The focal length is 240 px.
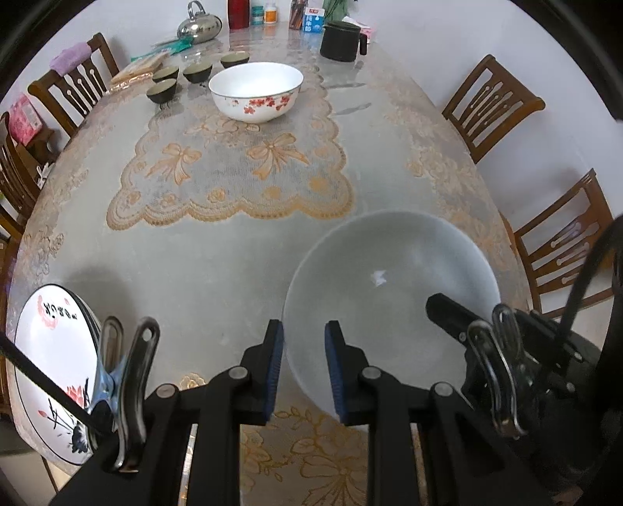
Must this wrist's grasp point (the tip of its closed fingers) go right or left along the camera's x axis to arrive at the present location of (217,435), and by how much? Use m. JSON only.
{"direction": "left", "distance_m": 0.022}

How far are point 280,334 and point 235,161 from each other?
9.01 inches

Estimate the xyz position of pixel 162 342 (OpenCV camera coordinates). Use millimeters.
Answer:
(-125, 69, 181)

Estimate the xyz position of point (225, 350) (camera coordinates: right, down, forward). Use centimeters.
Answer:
(-6.4, 7.2, 18.6)

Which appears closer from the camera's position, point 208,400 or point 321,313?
point 208,400

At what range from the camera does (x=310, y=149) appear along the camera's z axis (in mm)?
275

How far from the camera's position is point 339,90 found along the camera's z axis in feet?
1.14

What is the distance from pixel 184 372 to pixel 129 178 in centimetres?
25.2

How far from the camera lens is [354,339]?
0.15 meters

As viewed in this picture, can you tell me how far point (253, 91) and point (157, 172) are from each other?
0.606ft

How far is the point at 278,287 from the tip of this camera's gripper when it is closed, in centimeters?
8.4

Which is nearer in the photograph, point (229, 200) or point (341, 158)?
point (229, 200)

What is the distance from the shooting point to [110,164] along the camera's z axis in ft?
0.81

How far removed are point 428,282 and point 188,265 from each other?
0.20 metres

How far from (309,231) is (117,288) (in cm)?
21.0

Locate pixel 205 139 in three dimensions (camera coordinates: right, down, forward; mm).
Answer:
(-130, -171, 270)

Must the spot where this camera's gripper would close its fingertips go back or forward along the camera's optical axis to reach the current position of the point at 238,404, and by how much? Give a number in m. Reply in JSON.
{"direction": "back", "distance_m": 0.064}

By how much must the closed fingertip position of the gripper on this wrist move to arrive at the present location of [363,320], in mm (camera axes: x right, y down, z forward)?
(40, 1, 20)

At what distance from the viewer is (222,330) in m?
0.19

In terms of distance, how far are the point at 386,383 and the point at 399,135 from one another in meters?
0.37

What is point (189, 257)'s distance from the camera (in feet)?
0.69

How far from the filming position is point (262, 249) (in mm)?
221

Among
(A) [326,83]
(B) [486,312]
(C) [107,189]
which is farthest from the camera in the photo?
(A) [326,83]

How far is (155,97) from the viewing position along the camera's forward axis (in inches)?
10.99

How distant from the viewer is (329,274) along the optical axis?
13.9cm

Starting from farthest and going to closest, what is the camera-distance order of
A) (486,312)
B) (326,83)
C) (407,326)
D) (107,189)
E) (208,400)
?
1. (326,83)
2. (107,189)
3. (407,326)
4. (486,312)
5. (208,400)
